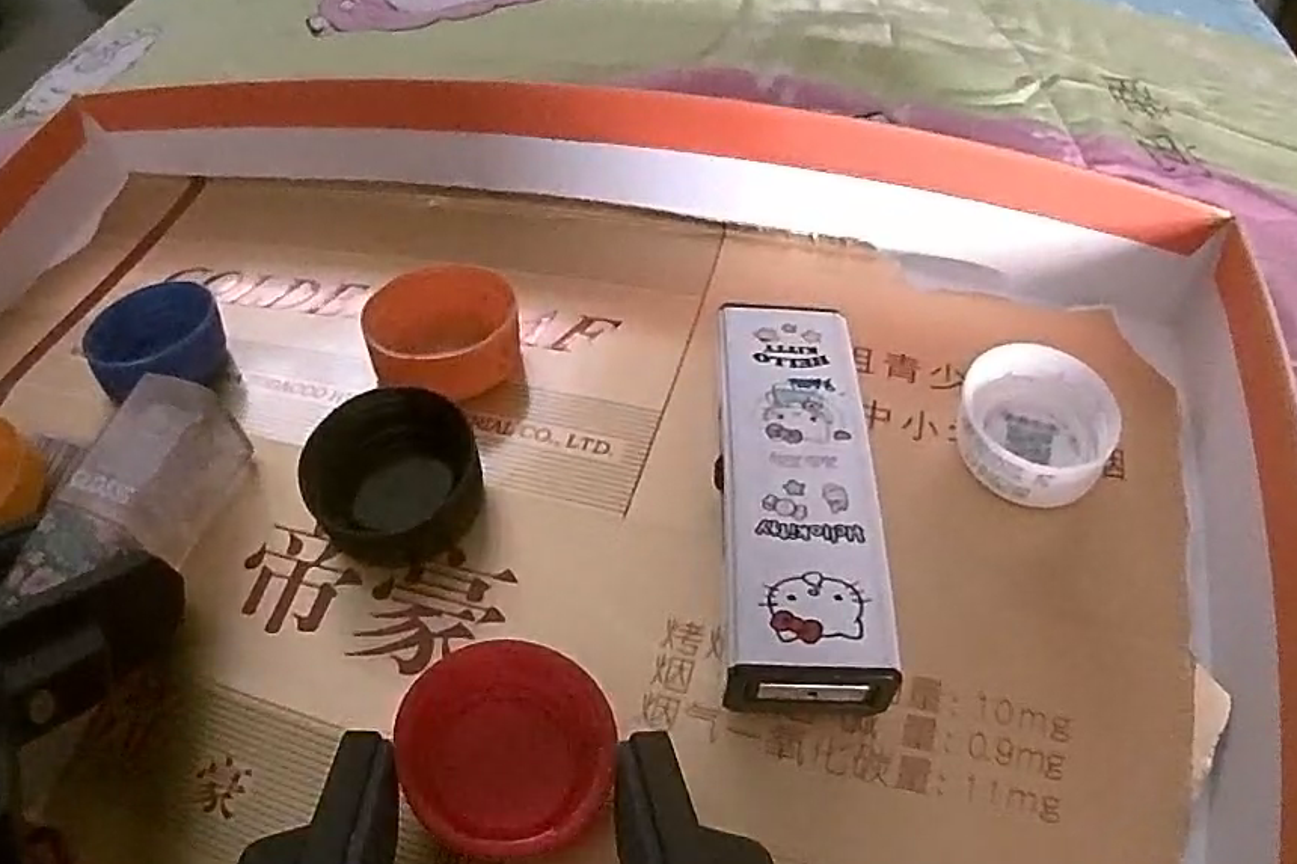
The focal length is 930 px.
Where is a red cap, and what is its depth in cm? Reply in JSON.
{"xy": [508, 735], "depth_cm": 12.5}
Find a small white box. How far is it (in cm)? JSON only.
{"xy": [810, 612], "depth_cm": 12.5}
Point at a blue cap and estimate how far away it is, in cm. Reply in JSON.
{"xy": [165, 326], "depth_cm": 18.6}
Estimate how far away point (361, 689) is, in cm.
14.3
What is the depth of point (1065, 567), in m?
0.138
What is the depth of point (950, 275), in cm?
17.8
